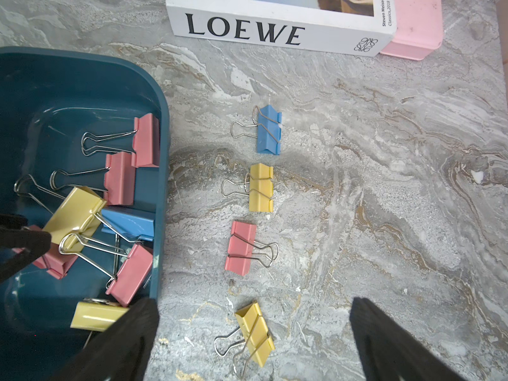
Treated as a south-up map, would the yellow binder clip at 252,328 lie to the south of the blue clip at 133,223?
No.
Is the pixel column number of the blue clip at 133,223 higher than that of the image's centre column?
No.
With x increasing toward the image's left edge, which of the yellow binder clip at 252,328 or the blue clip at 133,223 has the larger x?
The blue clip.
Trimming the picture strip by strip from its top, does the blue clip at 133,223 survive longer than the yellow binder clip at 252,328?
No.
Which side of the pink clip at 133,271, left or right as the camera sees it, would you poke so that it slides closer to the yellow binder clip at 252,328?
Left.
